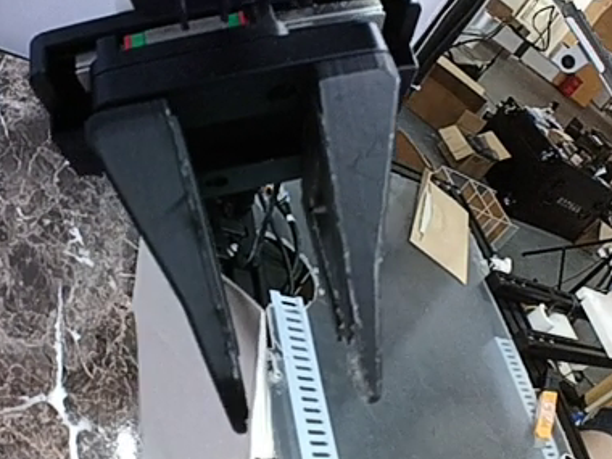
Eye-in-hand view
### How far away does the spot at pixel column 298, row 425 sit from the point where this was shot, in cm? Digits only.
45.5

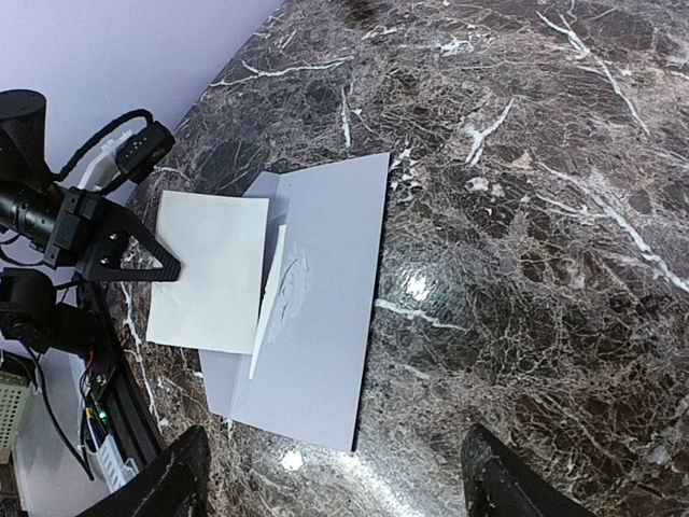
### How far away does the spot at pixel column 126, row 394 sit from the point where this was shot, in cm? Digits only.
35.0

